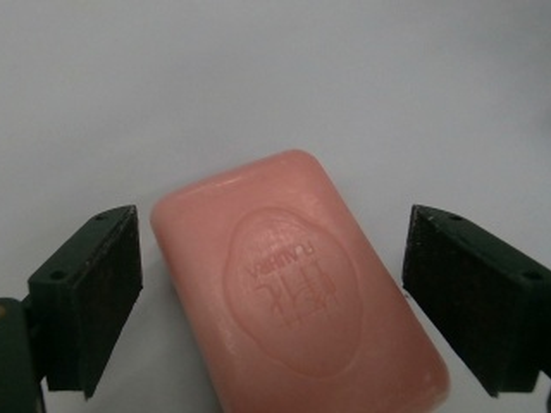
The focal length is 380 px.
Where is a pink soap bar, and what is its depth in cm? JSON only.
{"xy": [317, 346], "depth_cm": 8.5}
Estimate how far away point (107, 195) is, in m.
0.132
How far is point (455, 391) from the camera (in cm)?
10.8
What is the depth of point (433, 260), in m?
0.083
